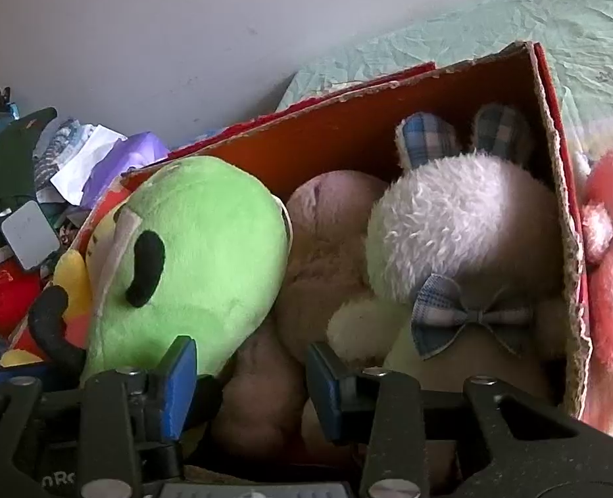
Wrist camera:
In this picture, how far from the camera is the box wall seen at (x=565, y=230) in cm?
12.1cm

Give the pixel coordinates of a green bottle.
I don't see any green bottle in this image.

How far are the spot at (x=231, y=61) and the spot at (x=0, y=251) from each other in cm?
46.1cm

